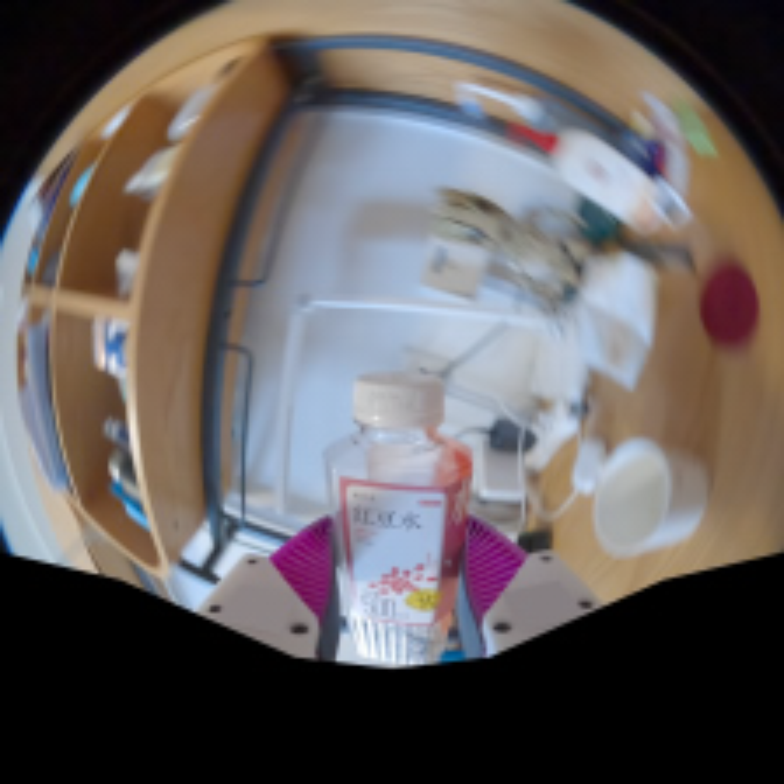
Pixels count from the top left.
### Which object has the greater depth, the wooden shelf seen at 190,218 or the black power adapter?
The black power adapter.

